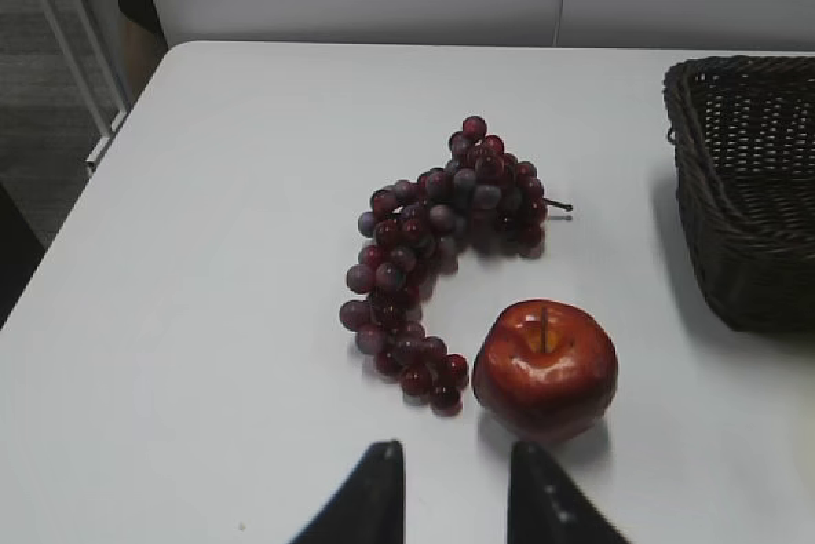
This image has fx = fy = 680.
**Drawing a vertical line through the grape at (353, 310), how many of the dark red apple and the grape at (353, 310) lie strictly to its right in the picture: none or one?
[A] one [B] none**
[A]

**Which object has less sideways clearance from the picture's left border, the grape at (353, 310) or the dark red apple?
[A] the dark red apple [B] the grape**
[B]

